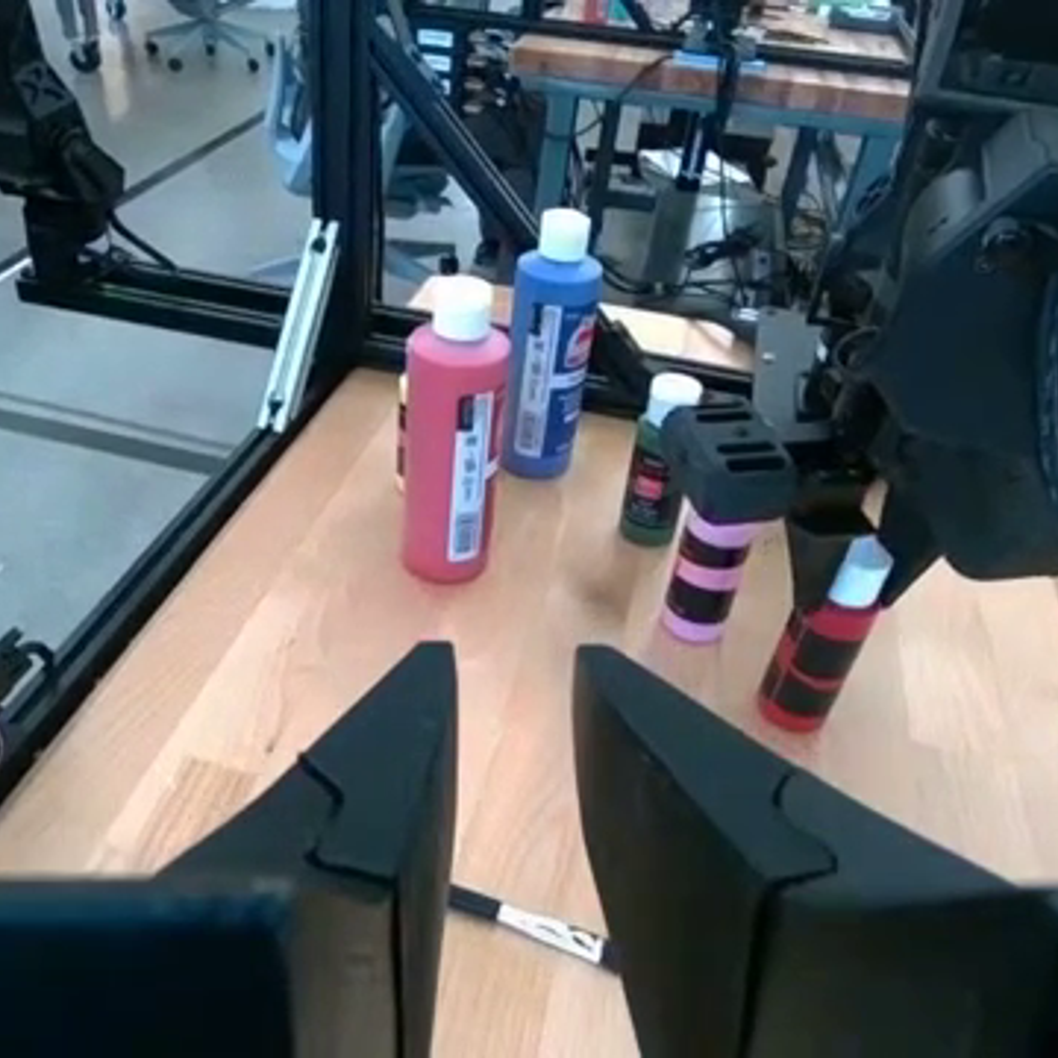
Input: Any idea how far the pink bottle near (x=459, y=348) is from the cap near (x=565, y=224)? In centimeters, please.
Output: roughly 13.3 cm
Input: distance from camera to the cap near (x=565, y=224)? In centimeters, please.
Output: roughly 53.6 cm
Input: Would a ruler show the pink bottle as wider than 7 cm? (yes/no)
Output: no
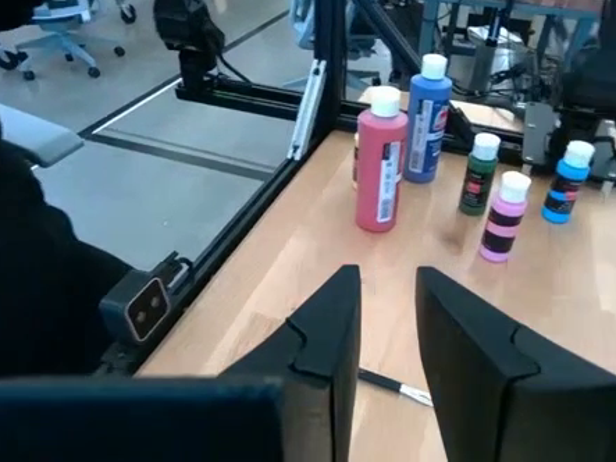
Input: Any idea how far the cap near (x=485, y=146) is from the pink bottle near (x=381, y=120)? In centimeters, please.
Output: roughly 13.4 cm
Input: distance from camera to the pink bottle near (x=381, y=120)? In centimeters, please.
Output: roughly 45.1 cm
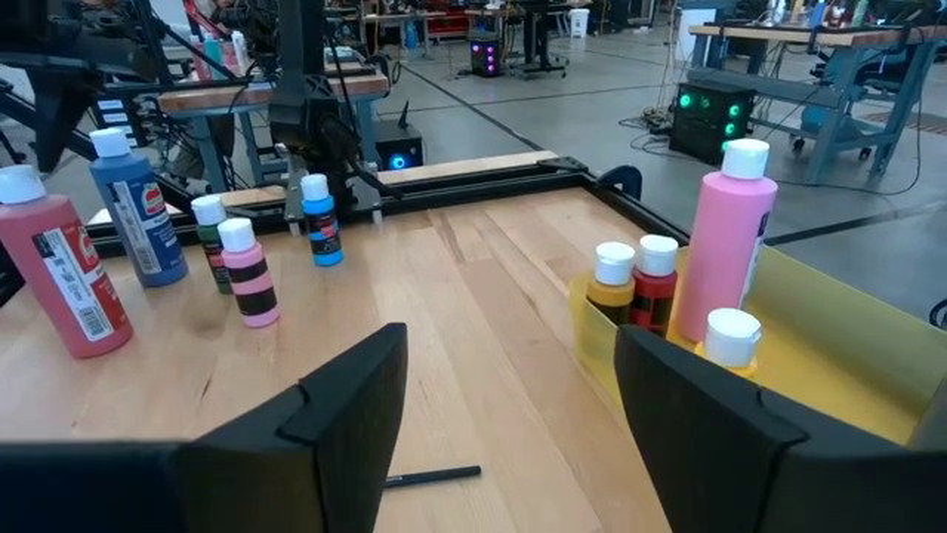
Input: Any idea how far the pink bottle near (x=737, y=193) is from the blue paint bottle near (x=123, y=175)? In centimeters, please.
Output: roughly 53.9 cm
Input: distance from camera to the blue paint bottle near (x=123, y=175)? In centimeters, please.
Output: roughly 46.2 cm
